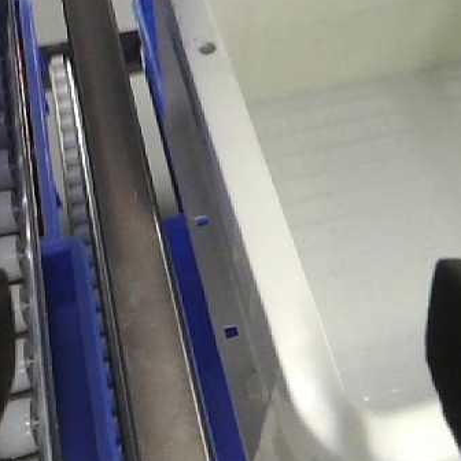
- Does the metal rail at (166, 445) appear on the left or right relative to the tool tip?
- Left.
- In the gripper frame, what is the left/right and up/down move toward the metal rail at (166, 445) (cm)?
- Left: 2.7 cm, then down: 22.3 cm.
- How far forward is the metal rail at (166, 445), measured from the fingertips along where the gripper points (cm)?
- 19.1 cm.
